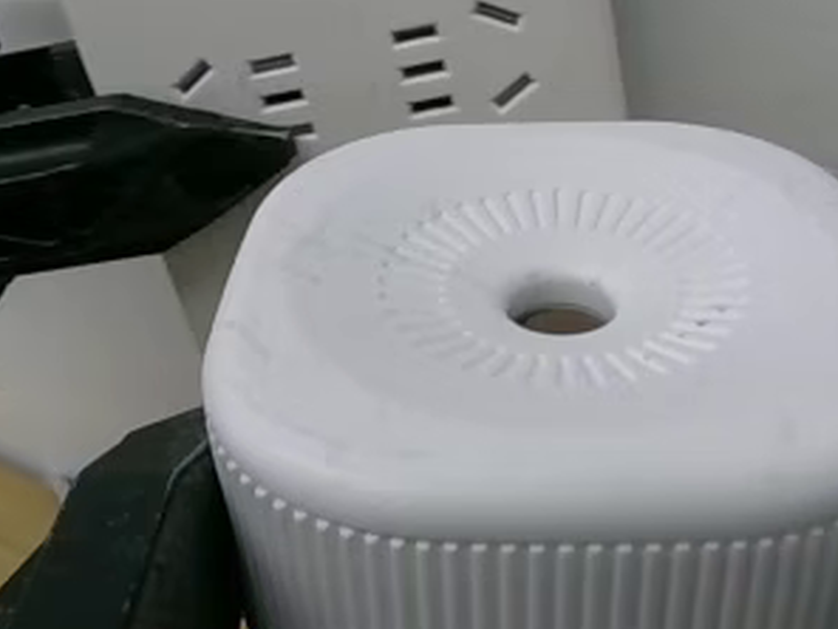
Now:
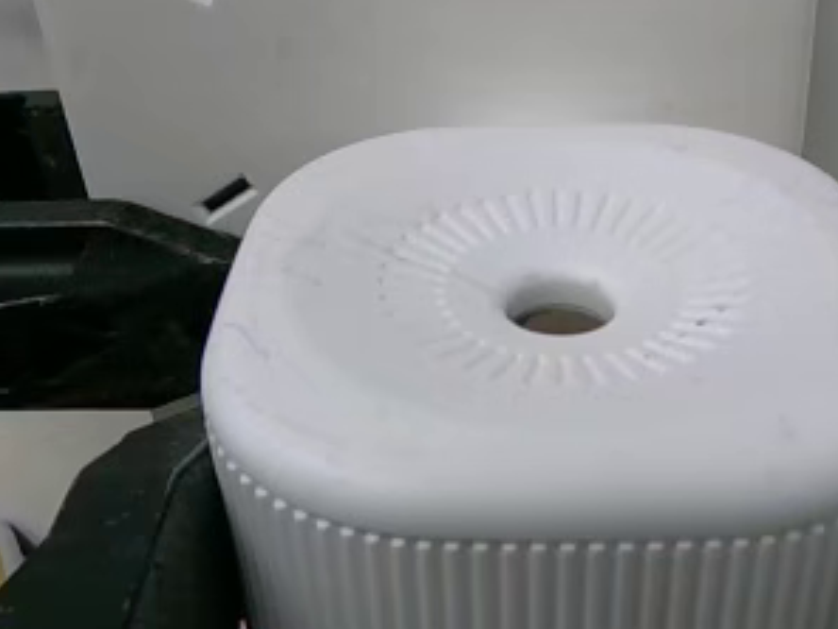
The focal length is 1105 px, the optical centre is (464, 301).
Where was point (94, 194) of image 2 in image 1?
[99, 92]
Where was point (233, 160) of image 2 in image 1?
[205, 52]
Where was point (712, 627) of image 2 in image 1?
on the gripper
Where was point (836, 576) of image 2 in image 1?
on the gripper
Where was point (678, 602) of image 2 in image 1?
on the gripper
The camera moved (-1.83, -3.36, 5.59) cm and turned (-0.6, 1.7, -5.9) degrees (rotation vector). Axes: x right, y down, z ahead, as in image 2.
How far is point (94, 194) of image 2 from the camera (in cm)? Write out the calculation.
Match in image 1: (99, 92)
Lens distortion: small
With the camera's turn undone = (99, 92) rotated by (0.6, -1.7, 5.9) degrees = (86, 39)
Parallax in y = 39 - 194 = -155 px
Pixels from centre = 39 - 301 = -262 px
Depth = (focal length * move down - pixels from centre * move ahead) / parallax = (1105 * (-3.36) - (-262) * 5.59) / (-155) = (-3712.8 - (-1464.58)) / (-155) = -2248.22 / (-155) = 14.5 cm
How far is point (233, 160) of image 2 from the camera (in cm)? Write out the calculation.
Match in image 1: (205, 52)
Lens distortion: small
With the camera's turn undone = (205, 52) rotated by (0.6, -1.7, 5.9) degrees = (197, 11)
Parallax in y = 11 - 160 = -149 px
Pixels from centre = 11 - 301 = -290 px
Depth = (focal length * move down - pixels from centre * move ahead) / parallax = (1105 * (-3.36) - (-290) * 5.59) / (-149) = (-3712.8 - (-1621.1)) / (-149) = -2091.7 / (-149) = 14.0 cm
